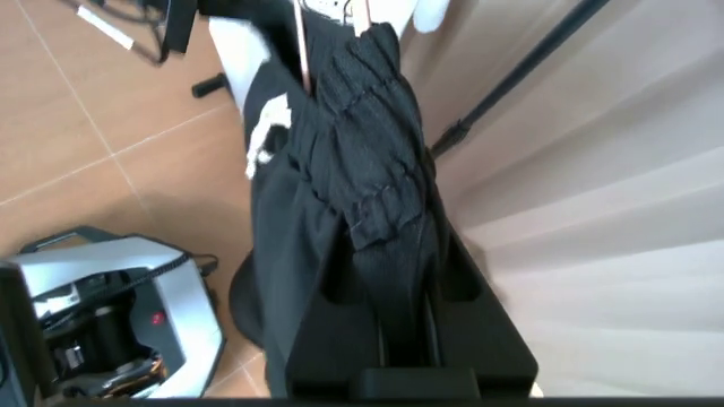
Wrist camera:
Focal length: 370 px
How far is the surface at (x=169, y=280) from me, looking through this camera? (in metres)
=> Somewhere near 0.952 metres.
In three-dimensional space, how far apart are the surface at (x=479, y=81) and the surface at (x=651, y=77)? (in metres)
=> Around 0.359 metres, point to point.
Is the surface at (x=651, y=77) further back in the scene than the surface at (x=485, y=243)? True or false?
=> false
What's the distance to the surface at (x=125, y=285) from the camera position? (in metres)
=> It's 0.923 metres away.
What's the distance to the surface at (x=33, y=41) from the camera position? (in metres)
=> Close to 1.206 metres.
